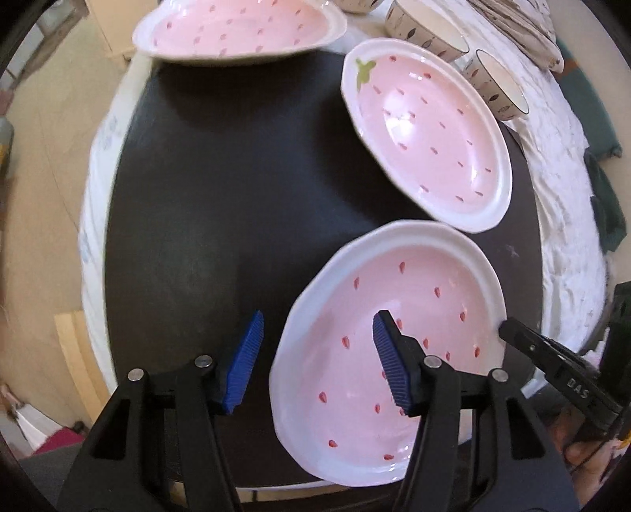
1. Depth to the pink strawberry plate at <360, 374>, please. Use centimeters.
14.4 cm from the camera.
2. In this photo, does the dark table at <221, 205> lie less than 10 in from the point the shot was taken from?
Yep
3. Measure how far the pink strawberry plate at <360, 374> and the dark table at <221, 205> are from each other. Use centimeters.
Best guess: 14.2 cm.
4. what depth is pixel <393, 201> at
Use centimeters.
Approximately 17.6 cm.
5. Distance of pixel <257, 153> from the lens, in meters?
The depth is 0.152 m.
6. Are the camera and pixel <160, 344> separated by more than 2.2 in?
Yep
